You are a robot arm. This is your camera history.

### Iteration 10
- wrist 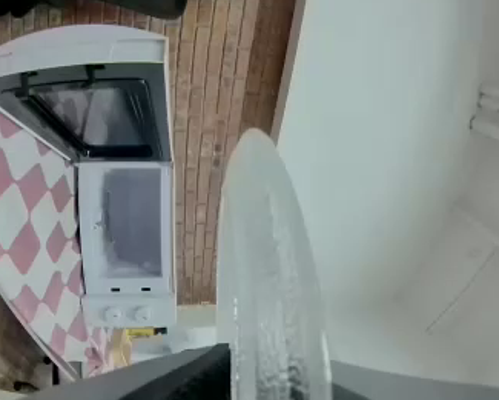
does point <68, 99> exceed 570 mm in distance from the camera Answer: nope
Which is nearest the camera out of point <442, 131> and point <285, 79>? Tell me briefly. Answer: point <285, 79>
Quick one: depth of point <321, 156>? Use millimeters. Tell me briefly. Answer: It's roughly 1122 mm from the lens.

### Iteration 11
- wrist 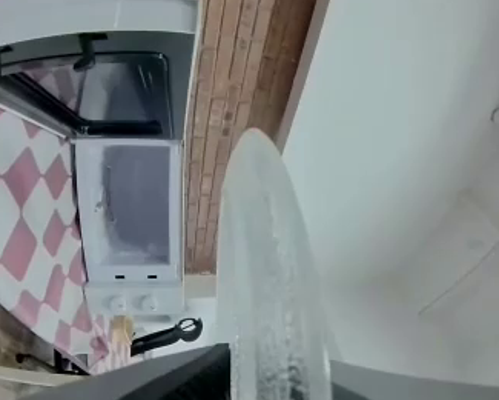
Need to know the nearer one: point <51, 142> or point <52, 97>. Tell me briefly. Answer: Point <52, 97> is nearer the lens.
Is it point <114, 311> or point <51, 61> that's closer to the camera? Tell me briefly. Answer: Point <51, 61>, it seems.
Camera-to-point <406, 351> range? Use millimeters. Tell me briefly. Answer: 1568 mm, roughly.
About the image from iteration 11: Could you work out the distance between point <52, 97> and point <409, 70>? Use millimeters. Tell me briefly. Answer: Somewhere around 1247 mm.
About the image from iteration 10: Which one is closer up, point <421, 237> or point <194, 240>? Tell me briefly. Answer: The closer one is point <194, 240>.
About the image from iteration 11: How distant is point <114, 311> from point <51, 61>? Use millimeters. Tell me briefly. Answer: I'd say 528 mm.
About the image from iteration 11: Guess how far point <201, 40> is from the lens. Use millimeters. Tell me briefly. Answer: About 803 mm from the camera.
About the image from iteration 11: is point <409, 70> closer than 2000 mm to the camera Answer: yep
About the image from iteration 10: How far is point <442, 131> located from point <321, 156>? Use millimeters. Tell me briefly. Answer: Looks like 900 mm.
